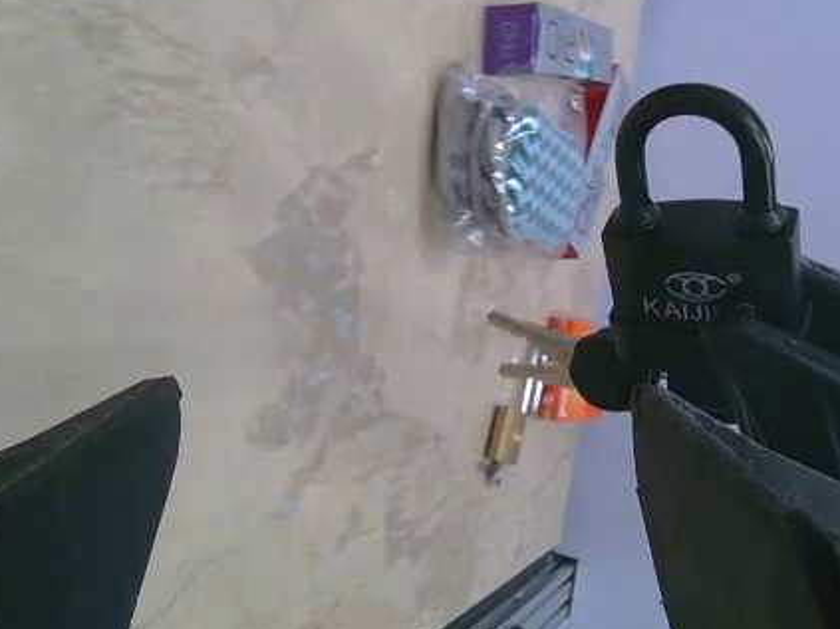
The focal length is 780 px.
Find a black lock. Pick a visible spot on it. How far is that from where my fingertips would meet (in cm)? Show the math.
Where the fingertips would meet: pixel (400, 392), depth ≈ 14.8 cm
Black lock: pixel (694, 266), depth ≈ 21.4 cm
Forward = object depth - fingertip depth = 21.4 - 14.8 = 6.6 cm
Right of the fingertips ≈ 7.8 cm
Down from the fingertips ≈ -2.4 cm
Total distance = sqrt(forward^2 + right^2 + down^2) = sqrt(6.6^2 + 7.8^2 + (-2.4)^2) = 10.5 cm
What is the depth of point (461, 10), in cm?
50.7
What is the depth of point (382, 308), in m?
0.464
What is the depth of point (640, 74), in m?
0.971
